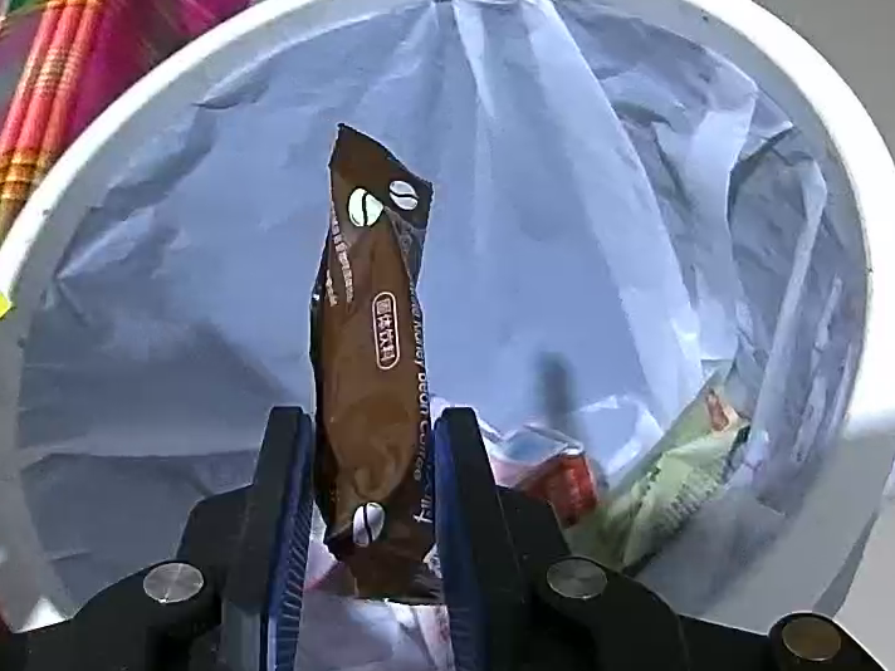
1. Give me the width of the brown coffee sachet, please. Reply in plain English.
To fit around the brown coffee sachet, the fingers should spread 19 mm.
